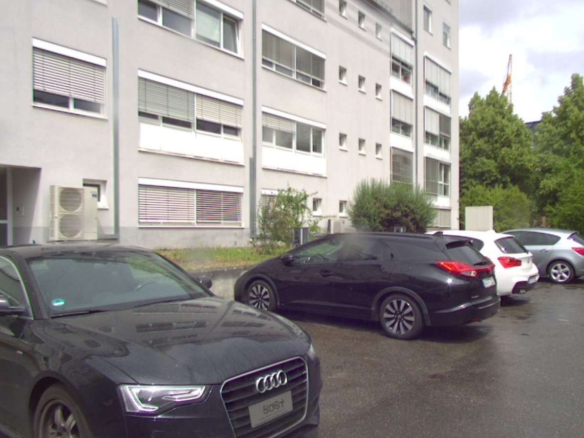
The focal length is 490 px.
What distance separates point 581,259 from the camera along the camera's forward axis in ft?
41.1

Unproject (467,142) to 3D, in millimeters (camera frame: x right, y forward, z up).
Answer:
(15605, 42820, 6582)

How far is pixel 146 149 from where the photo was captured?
48.8 feet

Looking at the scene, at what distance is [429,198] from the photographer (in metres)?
18.2

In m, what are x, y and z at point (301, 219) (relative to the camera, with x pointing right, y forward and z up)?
(0.34, 16.63, -0.02)

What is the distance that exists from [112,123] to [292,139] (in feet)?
26.7

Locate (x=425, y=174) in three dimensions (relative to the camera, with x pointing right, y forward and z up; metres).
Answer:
(8.26, 29.89, 2.68)

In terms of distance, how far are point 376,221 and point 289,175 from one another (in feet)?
14.6

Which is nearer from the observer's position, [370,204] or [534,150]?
[370,204]

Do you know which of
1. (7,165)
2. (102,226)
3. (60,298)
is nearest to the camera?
(60,298)

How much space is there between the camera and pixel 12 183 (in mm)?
13421

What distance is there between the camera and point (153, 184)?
1494 cm

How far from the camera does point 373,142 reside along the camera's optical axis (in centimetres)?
2513

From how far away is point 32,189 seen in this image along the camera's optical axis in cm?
1270

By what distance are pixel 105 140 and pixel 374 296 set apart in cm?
996

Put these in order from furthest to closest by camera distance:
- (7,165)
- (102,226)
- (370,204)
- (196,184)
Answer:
1. (370,204)
2. (196,184)
3. (102,226)
4. (7,165)

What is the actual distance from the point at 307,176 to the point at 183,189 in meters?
6.48

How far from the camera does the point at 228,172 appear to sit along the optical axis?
17225mm

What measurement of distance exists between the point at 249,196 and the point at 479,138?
3066 centimetres

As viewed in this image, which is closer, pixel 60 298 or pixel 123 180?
pixel 60 298

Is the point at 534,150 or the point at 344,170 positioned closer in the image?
the point at 344,170

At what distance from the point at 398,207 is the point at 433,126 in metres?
15.7

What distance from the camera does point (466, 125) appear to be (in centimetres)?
4262
